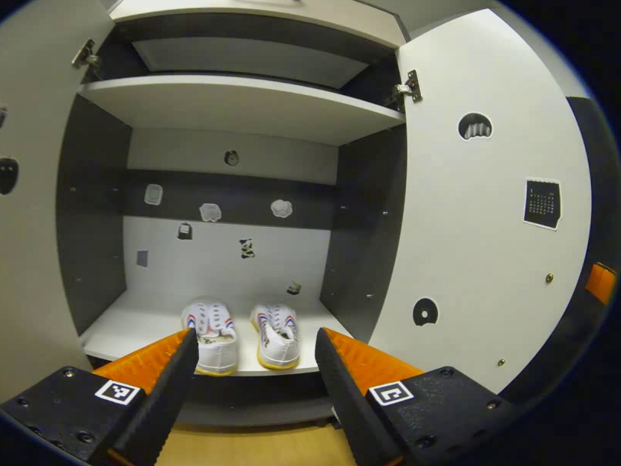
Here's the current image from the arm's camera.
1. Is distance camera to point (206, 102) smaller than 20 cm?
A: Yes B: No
B
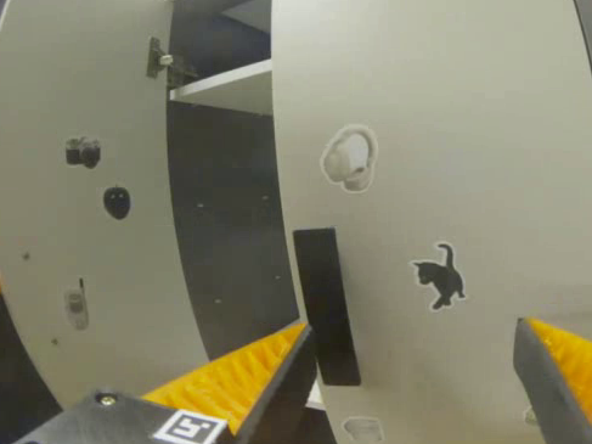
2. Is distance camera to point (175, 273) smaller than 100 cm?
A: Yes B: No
A
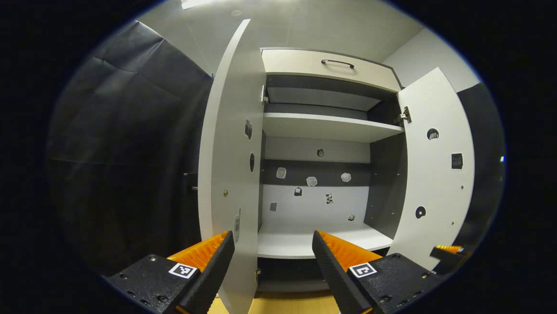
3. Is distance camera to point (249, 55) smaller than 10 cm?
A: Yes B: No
B
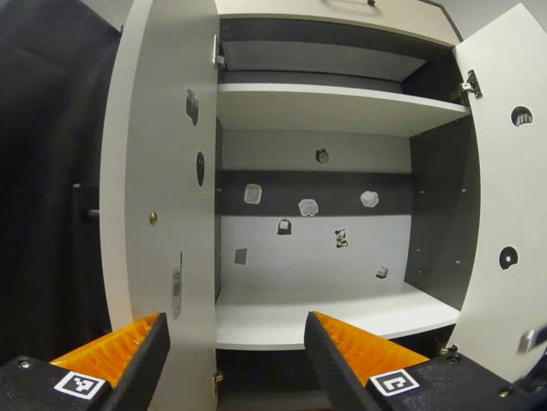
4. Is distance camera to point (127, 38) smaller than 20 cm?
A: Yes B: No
A
